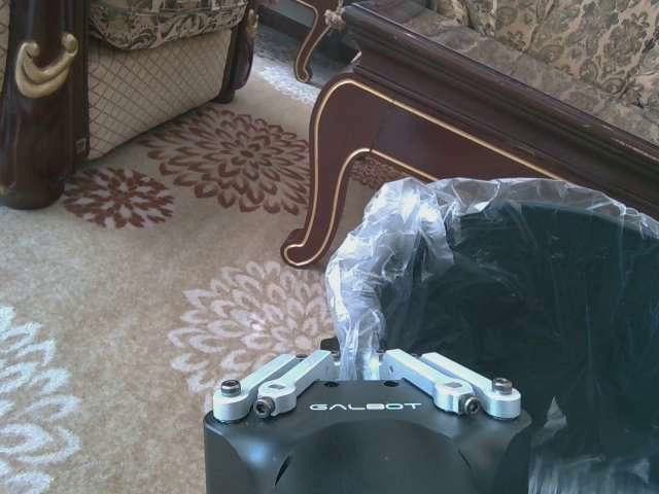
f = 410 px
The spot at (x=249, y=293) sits 0.786 m from the camera.
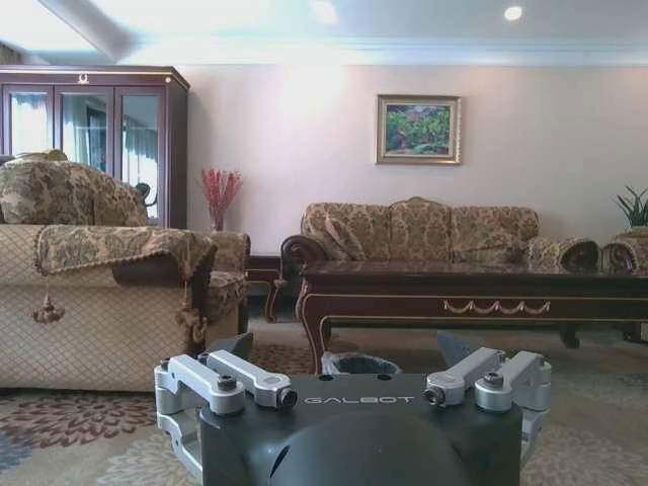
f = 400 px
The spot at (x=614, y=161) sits 3.713 m from the camera.
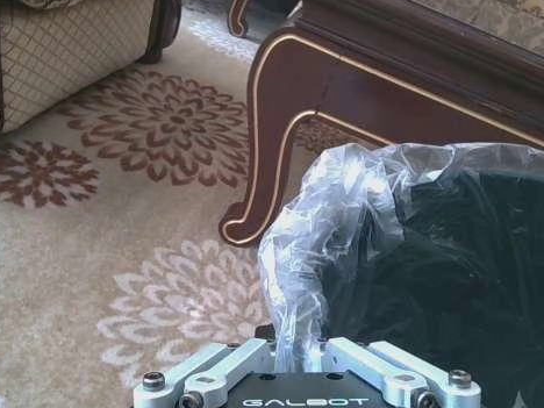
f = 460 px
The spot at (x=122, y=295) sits 0.712 m from the camera.
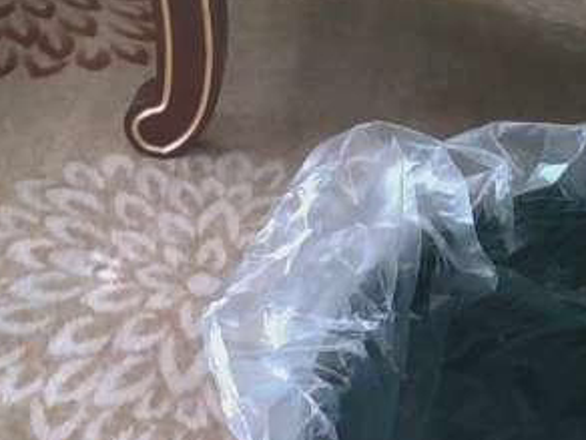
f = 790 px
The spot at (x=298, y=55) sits 1.124 m from the camera.
